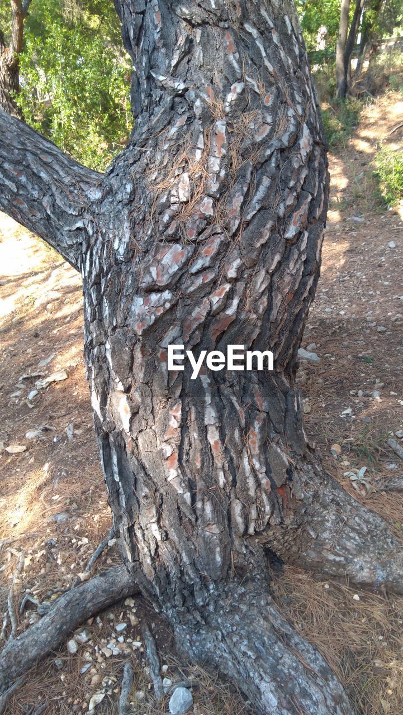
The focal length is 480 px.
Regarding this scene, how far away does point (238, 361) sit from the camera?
176 centimetres

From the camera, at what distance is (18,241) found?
7.98 m

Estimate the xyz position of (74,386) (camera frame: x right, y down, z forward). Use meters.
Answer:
(-0.94, 0.21, 3.53)

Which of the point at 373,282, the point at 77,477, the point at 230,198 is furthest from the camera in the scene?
the point at 373,282

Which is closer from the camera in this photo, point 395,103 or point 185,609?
point 185,609

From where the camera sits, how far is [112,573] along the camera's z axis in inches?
78.2

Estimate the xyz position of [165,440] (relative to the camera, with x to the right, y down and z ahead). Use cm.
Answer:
(-13, 30, 171)

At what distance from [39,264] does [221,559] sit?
19.8 feet

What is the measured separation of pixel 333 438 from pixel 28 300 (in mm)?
4284

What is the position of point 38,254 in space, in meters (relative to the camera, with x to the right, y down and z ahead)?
(-2.48, -1.57, 7.29)

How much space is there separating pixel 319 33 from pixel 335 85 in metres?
3.09

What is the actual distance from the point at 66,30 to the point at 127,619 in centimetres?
654

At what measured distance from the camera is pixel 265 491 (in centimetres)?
178

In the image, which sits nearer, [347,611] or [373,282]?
[347,611]

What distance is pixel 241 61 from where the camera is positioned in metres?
1.62

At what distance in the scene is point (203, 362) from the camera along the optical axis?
1.71 m

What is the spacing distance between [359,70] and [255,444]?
1101cm

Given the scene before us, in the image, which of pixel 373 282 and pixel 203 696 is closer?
pixel 203 696

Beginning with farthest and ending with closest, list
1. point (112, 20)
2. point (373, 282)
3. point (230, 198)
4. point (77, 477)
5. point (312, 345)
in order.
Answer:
point (112, 20)
point (373, 282)
point (312, 345)
point (77, 477)
point (230, 198)

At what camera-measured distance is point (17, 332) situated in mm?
4930

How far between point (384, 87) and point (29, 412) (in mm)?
9306

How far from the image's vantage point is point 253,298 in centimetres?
168

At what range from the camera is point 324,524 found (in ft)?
6.23
